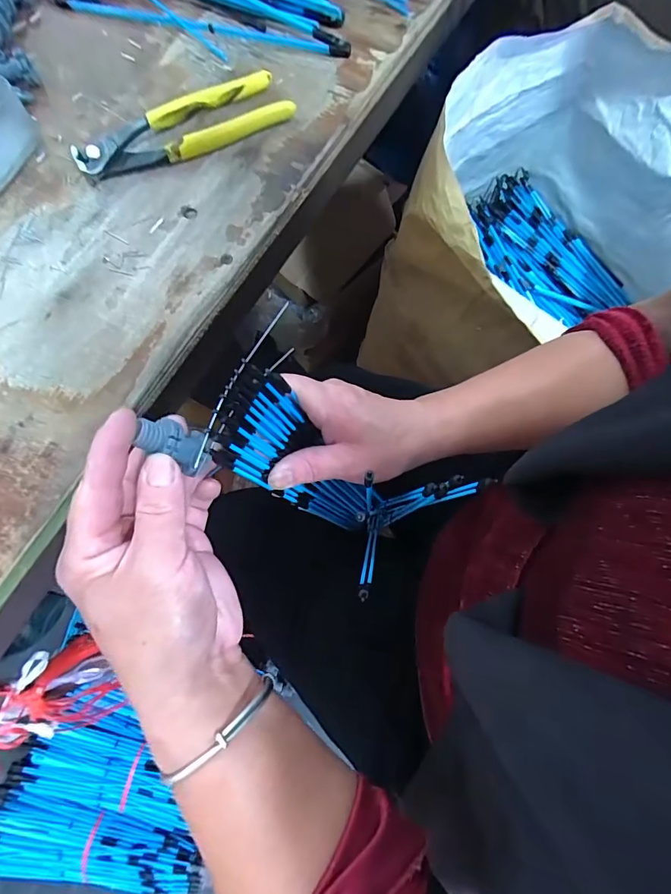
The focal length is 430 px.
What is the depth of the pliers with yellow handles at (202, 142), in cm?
32.5
